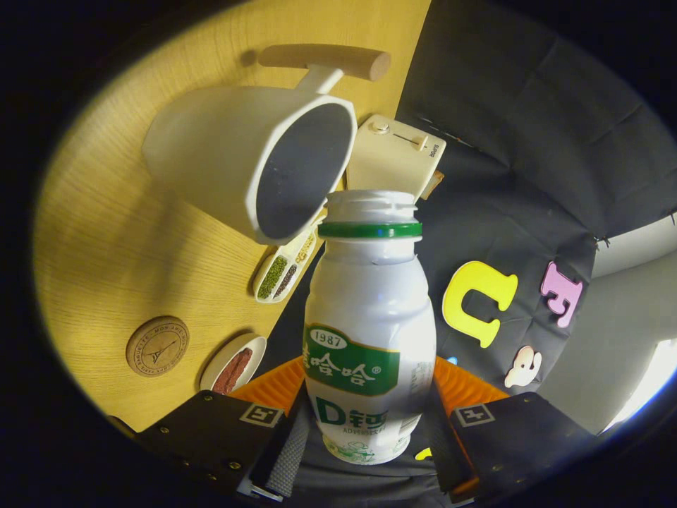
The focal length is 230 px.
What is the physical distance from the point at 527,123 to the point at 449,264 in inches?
33.51

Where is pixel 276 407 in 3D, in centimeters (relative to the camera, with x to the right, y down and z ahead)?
(-3.0, 7.3, 7.5)

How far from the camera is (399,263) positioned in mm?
78

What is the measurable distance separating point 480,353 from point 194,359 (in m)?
0.93

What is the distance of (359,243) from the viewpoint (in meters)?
0.08

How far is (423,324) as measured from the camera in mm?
78

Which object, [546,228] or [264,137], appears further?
[546,228]

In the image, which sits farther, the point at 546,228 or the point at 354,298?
the point at 546,228

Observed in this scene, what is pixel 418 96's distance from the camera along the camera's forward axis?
0.80 meters

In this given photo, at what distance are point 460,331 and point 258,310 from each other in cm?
68.9

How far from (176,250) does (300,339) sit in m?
0.62

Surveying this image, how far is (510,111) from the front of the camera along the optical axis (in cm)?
59.4

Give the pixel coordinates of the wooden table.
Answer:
(106,239)

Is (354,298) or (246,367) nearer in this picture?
(354,298)

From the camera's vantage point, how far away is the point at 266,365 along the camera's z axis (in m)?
0.70

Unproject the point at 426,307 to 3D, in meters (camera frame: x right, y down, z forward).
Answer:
(0.033, 0.023, 0.081)

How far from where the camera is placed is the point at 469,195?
2.706 ft

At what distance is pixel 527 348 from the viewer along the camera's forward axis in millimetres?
699
